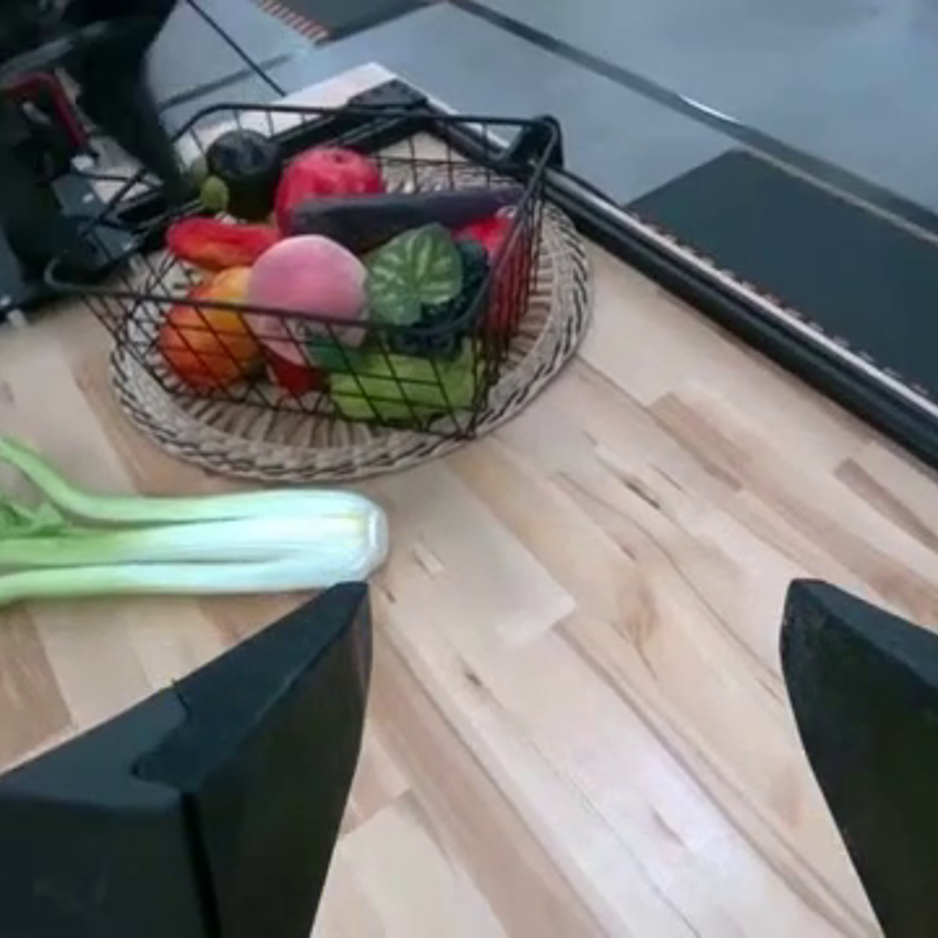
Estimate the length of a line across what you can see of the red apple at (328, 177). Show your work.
Physical span ≈ 7.9 cm
Edge pixels: (274, 202), (375, 157)
Span in pixels = √((375 - 274)² + (202 - 157)²) = 111 px
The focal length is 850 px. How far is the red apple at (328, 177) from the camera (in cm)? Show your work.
Depth = focal length × physical span / span in pixels = 850 × 7.9 / 111 = 60.5 cm
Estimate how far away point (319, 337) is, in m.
0.506
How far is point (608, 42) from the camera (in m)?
3.087
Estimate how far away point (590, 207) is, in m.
0.727
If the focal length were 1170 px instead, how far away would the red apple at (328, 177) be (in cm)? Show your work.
Depth = focal length × physical span / span in pixels = 1170 × 7.9 / 111 = 83.3 cm
